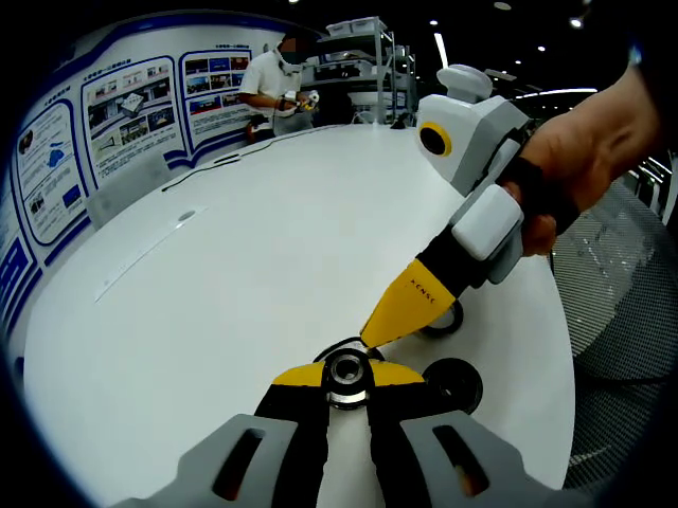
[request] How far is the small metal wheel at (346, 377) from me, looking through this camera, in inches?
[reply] approximately 4.7 in
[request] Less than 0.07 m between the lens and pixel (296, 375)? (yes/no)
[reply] no
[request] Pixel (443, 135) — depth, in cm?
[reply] approximately 11.7 cm
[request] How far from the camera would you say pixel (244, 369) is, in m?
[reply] approximately 0.137 m
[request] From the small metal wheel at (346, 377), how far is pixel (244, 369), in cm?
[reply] approximately 7.7 cm
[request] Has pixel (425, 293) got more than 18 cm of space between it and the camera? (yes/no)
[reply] no
